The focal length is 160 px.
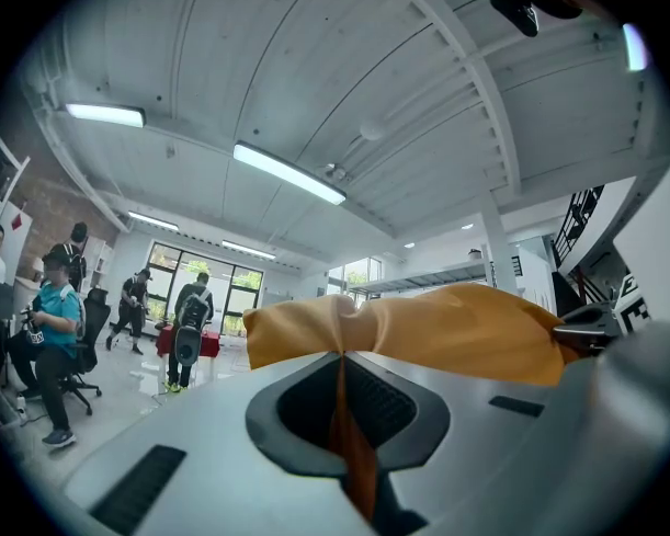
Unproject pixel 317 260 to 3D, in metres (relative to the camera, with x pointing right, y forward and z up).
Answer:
(-0.439, 4.123, 0.192)

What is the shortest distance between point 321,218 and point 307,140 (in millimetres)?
1410

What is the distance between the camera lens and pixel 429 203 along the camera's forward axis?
2.042 meters

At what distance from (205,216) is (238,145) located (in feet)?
7.666

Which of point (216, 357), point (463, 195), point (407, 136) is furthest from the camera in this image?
point (216, 357)

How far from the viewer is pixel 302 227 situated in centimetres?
308.6

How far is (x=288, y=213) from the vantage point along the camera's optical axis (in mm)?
2686

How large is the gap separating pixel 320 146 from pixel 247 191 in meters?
1.363

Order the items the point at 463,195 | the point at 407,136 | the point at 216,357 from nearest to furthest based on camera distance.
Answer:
the point at 407,136 < the point at 463,195 < the point at 216,357

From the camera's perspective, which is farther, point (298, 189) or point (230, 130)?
point (298, 189)

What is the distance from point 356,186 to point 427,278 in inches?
57.83

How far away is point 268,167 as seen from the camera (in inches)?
52.72

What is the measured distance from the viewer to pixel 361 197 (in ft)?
7.120

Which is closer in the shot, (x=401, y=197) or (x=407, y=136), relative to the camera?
(x=407, y=136)

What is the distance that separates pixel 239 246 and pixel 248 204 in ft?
3.829

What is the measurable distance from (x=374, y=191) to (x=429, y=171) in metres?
0.716

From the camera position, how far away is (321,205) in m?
2.415

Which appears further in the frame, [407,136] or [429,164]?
[429,164]

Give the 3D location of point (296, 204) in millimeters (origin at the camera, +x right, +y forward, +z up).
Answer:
(-595, 2443, 984)

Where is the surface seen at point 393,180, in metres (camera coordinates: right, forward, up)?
(0.692, 1.791, 1.059)

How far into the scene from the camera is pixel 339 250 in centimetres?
392.5

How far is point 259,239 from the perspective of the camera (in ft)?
10.811

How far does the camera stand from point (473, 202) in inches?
67.57
